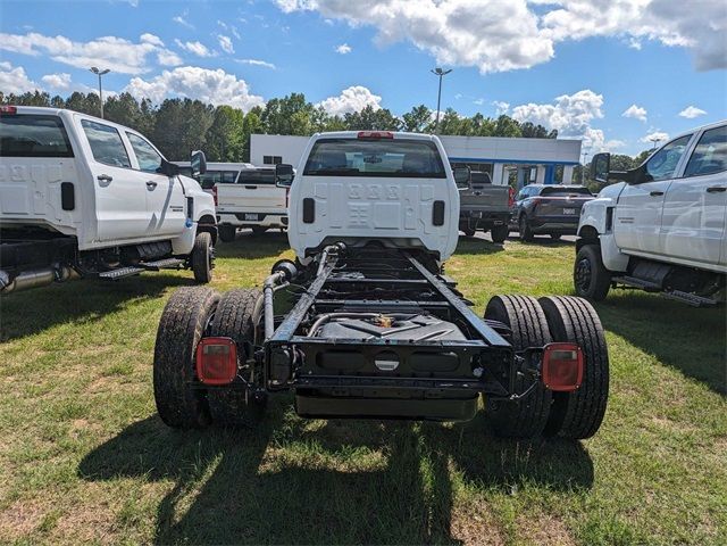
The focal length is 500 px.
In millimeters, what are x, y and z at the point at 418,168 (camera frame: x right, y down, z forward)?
(622, -1174, 5660)

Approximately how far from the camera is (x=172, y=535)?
2215 millimetres

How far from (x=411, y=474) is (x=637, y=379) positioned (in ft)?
8.29

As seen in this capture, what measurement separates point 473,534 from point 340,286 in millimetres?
2127

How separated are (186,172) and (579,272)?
6064mm

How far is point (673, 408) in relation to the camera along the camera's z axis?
3.62 meters

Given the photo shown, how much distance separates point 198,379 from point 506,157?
40184 millimetres

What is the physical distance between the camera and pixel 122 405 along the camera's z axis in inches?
137

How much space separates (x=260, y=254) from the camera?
11312 mm

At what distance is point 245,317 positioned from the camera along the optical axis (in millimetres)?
2953

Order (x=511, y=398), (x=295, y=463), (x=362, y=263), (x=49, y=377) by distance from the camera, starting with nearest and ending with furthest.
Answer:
(x=511, y=398)
(x=295, y=463)
(x=49, y=377)
(x=362, y=263)

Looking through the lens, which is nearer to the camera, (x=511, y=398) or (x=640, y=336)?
(x=511, y=398)

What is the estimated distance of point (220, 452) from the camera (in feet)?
9.41

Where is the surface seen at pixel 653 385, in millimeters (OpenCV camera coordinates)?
(2350, 906, 4059)

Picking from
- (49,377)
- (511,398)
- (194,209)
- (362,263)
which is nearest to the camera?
(511,398)

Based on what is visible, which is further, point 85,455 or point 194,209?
point 194,209

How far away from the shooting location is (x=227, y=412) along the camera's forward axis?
2900 millimetres

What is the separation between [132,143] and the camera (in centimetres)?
654

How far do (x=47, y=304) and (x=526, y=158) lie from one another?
38885 millimetres

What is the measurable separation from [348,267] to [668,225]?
3.65 metres

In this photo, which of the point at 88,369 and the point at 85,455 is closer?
the point at 85,455

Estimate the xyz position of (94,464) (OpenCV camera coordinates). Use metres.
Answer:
(-1.48, 1.05, 2.75)

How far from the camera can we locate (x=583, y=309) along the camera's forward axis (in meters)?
3.02
